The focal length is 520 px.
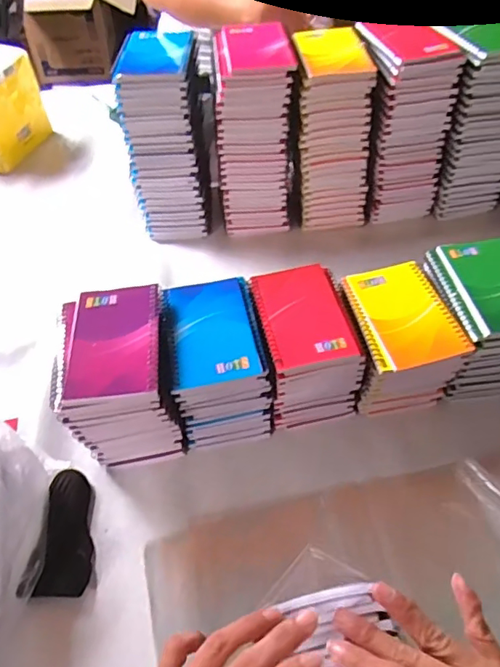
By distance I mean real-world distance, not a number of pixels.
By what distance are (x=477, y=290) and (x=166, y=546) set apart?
39.9cm

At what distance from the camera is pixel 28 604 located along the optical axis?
0.45 m

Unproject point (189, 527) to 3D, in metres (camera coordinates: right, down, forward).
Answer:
(-0.059, 0.189, 0.507)

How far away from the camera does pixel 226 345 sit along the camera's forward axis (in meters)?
0.50

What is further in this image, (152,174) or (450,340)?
(152,174)

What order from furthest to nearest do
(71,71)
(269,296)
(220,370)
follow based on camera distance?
(71,71) → (269,296) → (220,370)

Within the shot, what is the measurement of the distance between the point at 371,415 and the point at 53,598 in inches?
14.12

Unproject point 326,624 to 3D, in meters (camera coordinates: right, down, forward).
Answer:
(0.049, 0.185, 0.330)

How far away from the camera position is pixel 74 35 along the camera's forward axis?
5.842 ft

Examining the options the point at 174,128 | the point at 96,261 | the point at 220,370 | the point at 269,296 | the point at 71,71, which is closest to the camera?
the point at 220,370

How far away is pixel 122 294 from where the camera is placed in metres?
0.52

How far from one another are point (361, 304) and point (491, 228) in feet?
1.18

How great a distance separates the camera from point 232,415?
0.54 m

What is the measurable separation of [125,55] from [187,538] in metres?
0.57

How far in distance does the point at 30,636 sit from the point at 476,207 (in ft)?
2.49

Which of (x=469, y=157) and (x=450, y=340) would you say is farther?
(x=469, y=157)

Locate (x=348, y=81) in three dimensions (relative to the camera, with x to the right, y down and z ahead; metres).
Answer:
(0.119, -0.306, 0.630)

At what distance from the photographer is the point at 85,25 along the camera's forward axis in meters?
1.76

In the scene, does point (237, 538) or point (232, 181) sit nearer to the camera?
point (237, 538)

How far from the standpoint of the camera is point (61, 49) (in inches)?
71.17

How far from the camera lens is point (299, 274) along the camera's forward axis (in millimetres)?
566

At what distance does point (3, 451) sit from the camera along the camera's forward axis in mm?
488
